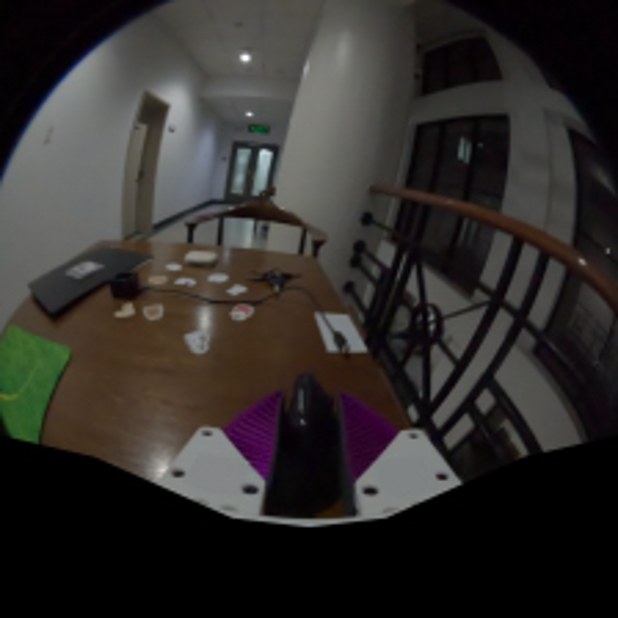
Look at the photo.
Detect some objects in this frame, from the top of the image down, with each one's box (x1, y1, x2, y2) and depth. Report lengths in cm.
- wooden chair: [185, 188, 328, 257]; 117.6 cm
- black power adapter: [110, 273, 141, 298]; 30.2 cm
- black cable: [281, 287, 350, 356]; 33.3 cm
- white paper sticker: [143, 303, 163, 320]; 30.8 cm
- white paper sticker: [113, 303, 135, 317]; 28.7 cm
- white paper sticker: [229, 303, 254, 320]; 35.6 cm
- white paper sheet: [315, 312, 367, 353]; 38.9 cm
- white paper sticker: [185, 331, 210, 353]; 27.4 cm

